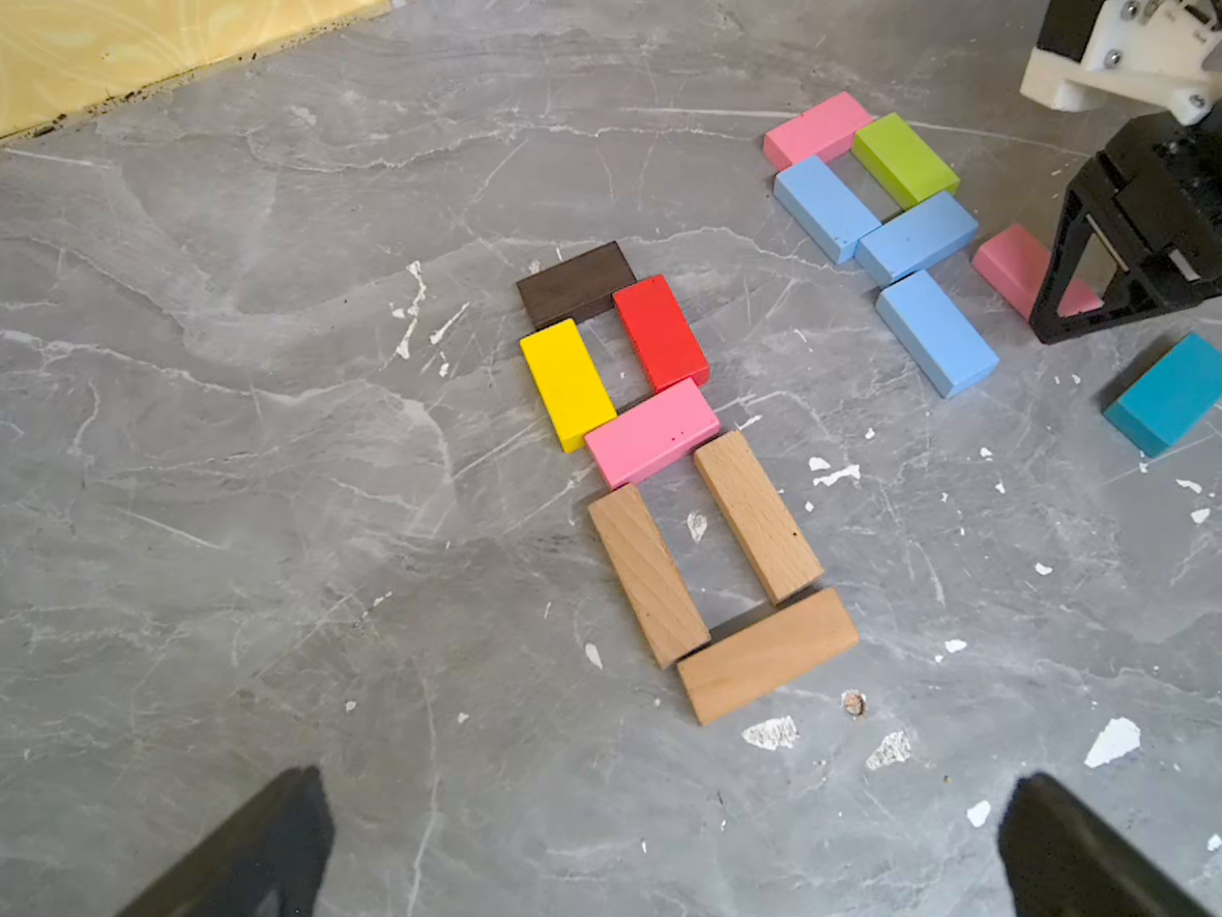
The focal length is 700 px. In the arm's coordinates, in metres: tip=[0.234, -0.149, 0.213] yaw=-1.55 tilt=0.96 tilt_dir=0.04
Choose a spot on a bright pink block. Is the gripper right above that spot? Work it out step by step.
Bright pink block: at (1009, 261)
Where the gripper would land: (669, 807)
Error right in the image ≈ 0.183 m
Error up in the image ≈ 0.235 m
Image right, in the arm's axes = (cos(yaw), sin(yaw)) = (cos(-1.55), sin(-1.55)) = (0.021, -1.000)
Image up, in the arm's axes = (-sin(yaw), cos(yaw)) = (1.000, 0.021)
Move = error right * image right + error up * image up = 0.183 * (0.021, -1.000) + 0.235 * (1.000, 0.021) = (0.239, -0.178) m
Target = tip + move = (0.234, -0.149) + (0.239, -0.178) = (0.473, -0.327) m
Distance to move = sqrt(0.239^2 + (-0.178)^2) = 0.298 m
Lined up (within 0.02 m)? 0.298 >= 0.02, so no
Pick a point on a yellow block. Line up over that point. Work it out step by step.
Yellow block: at (559, 361)
Where the gripper would land: (669, 807)
Error right in the image ≈ -0.051 m
Error up in the image ≈ 0.187 m
Image right, in the arm's axes = (cos(yaw), sin(yaw)) = (cos(-1.55), sin(-1.55)) = (0.021, -1.000)
Image up, in the arm's axes = (-sin(yaw), cos(yaw)) = (1.000, 0.021)
Move = error right * image right + error up * image up = -0.051 * (0.021, -1.000) + 0.187 * (1.000, 0.021) = (0.186, 0.055) m
Target = tip + move = (0.234, -0.149) + (0.186, 0.055) = (0.420, -0.094) m
Distance to move = sqrt(0.186^2 + 0.055^2) = 0.194 m
Lined up before the move (within 0.02 m)? 0.194 >= 0.02, so no
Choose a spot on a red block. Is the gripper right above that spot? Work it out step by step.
Red block: at (657, 325)
Where the gripper would land: (669, 807)
Error right in the image ≈ -0.002 m
Error up in the image ≈ 0.205 m
Image right, in the arm's axes = (cos(yaw), sin(yaw)) = (cos(-1.55), sin(-1.55)) = (0.021, -1.000)
Image up, in the arm's axes = (-sin(yaw), cos(yaw)) = (1.000, 0.021)
Move = error right * image right + error up * image up = -0.002 * (0.021, -1.000) + 0.205 * (1.000, 0.021) = (0.205, 0.006) m
Target = tip + move = (0.234, -0.149) + (0.205, 0.006) = (0.439, -0.143) m
Distance to move = sqrt(0.205^2 + 0.006^2) = 0.205 m
Lined up (within 0.02 m)? 0.205 >= 0.02, so no
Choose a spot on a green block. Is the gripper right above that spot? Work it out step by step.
Green block: at (898, 158)
Where the gripper would land: (669, 807)
Error right in the image ≈ 0.136 m
Error up in the image ≈ 0.304 m
Image right, in the arm's axes = (cos(yaw), sin(yaw)) = (cos(-1.55), sin(-1.55)) = (0.021, -1.000)
Image up, in the arm's axes = (-sin(yaw), cos(yaw)) = (1.000, 0.021)
Move = error right * image right + error up * image up = 0.136 * (0.021, -1.000) + 0.304 * (1.000, 0.021) = (0.307, -0.130) m
Target = tip + move = (0.234, -0.149) + (0.307, -0.130) = (0.541, -0.279) m
Distance to move = sqrt(0.307^2 + (-0.130)^2) = 0.333 m
Lined up (within 0.02 m)? 0.333 >= 0.02, so no
